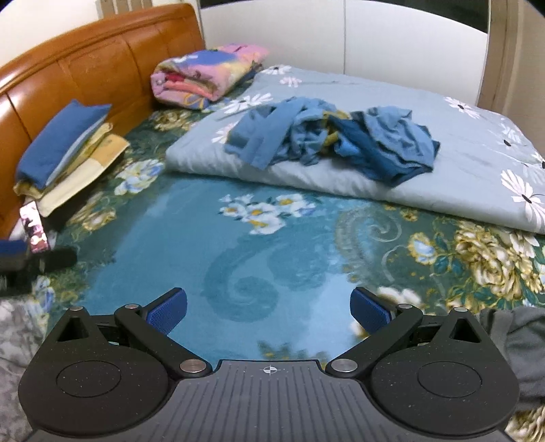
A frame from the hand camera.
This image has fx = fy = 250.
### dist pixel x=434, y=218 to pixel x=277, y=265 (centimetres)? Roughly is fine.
41 cm

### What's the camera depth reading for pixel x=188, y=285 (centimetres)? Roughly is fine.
49 cm

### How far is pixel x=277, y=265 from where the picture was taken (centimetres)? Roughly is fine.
51 cm

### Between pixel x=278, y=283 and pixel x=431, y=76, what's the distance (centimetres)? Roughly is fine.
181 cm

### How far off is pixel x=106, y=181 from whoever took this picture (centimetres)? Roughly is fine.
79 cm

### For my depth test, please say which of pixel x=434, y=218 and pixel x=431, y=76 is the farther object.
pixel x=431, y=76

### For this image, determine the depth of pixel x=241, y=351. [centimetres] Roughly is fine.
39 cm

